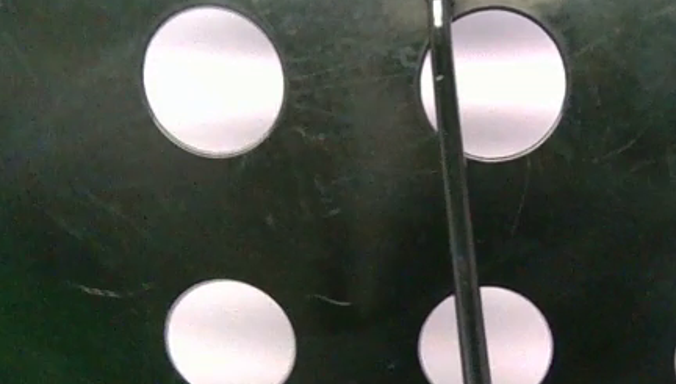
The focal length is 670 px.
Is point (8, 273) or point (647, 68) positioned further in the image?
point (8, 273)

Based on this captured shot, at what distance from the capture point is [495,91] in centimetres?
10.1

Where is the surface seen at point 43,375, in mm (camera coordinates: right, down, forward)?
(-50, 32, 124)

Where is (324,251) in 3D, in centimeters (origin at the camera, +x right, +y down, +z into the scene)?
(-0.2, 1.0, 11.1)

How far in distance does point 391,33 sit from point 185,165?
3.9cm

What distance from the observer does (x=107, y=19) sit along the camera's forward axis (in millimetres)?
110

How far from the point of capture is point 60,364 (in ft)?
0.40

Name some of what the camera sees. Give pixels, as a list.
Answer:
- thin page-holder wire (460, 195)

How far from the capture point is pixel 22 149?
0.382ft

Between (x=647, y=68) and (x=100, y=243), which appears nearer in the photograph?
(x=647, y=68)

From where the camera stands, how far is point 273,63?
107 mm

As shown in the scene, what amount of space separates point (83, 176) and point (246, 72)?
0.03 meters

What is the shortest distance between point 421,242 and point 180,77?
1.77 inches

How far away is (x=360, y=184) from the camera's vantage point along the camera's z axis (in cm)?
10.7

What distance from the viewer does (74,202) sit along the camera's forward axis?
117 mm

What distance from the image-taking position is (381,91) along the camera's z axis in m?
0.10

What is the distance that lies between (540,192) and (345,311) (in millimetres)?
38

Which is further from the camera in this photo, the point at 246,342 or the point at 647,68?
the point at 246,342
